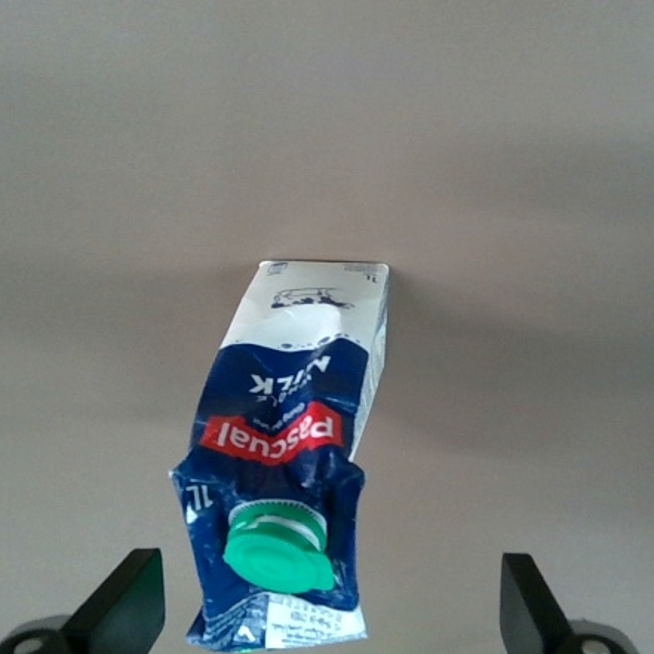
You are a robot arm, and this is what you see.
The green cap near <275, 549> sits 16.9cm from the camera.
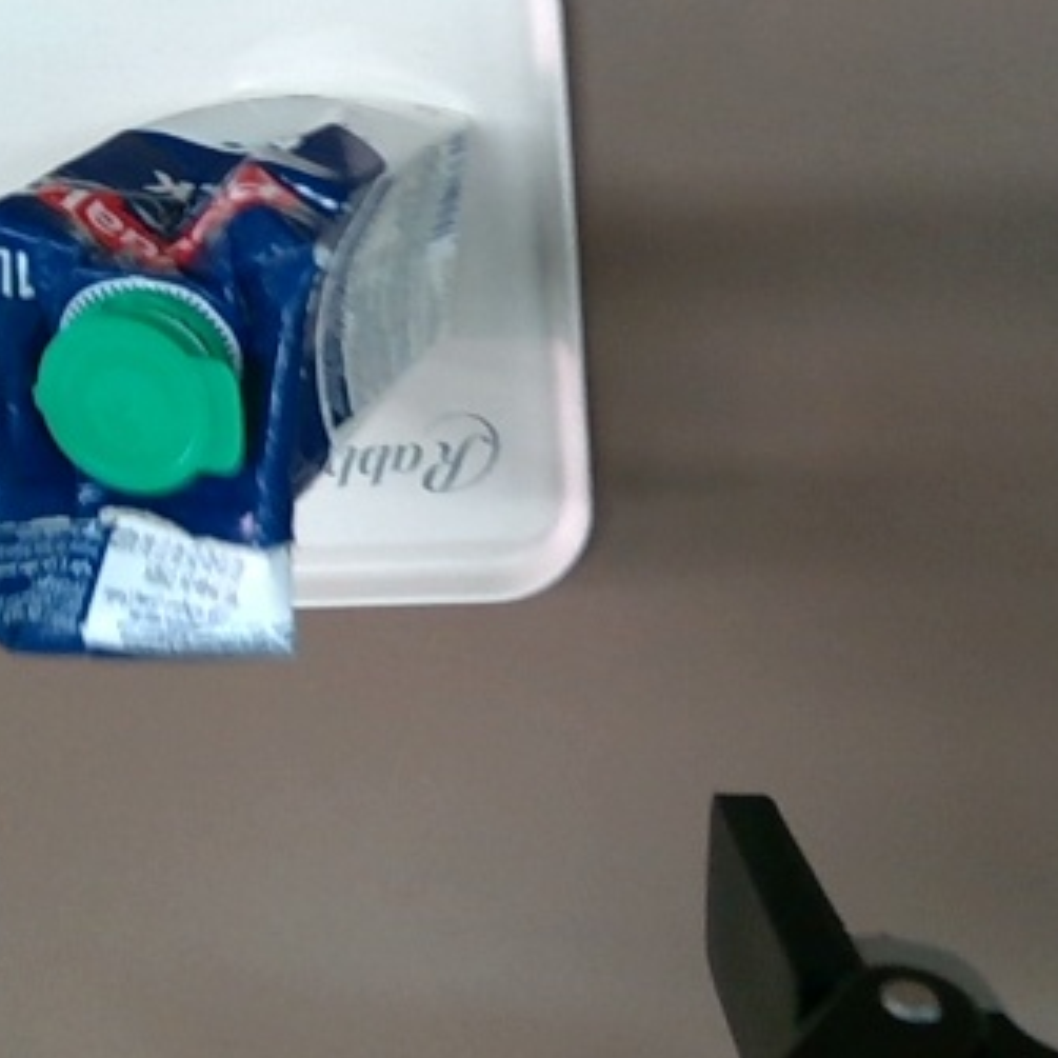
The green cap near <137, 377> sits 19.6cm from the camera.
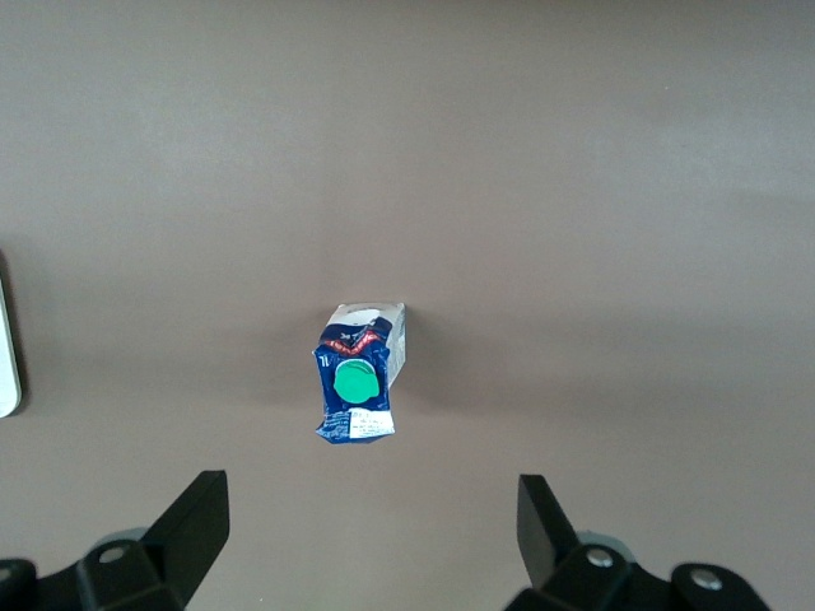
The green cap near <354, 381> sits 37.4cm from the camera.
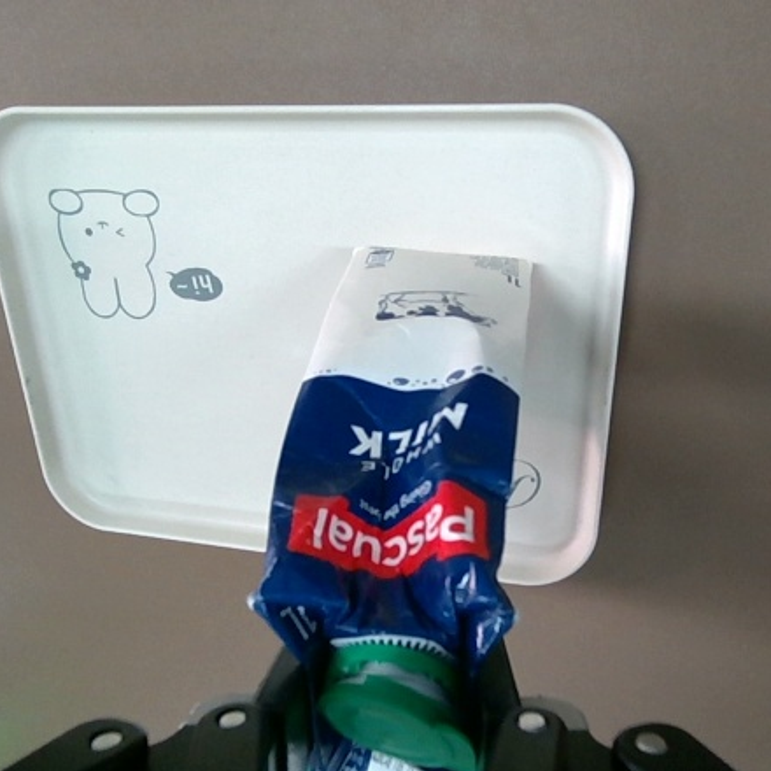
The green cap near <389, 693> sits 12.8cm from the camera.
